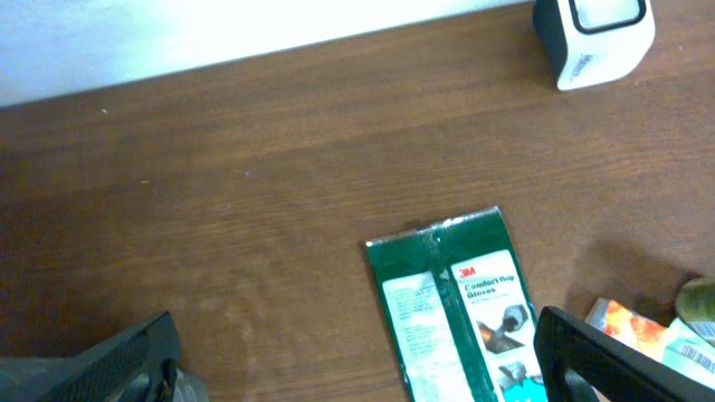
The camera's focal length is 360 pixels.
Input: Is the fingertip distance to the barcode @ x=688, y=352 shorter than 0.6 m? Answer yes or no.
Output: Yes
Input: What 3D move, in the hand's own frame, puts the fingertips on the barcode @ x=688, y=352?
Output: Right by 0.280 m, then down by 0.175 m, then forward by 0.147 m
